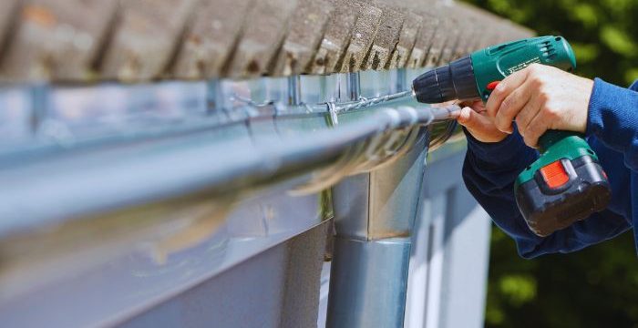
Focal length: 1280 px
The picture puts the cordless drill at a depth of 1.42 meters.
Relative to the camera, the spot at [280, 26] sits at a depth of 1.13 meters.
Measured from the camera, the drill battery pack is 1.40 meters away.
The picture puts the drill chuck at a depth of 1.53 meters.
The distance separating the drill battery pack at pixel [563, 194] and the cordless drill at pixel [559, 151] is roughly 0.05 meters.
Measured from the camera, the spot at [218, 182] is 0.91 meters away.
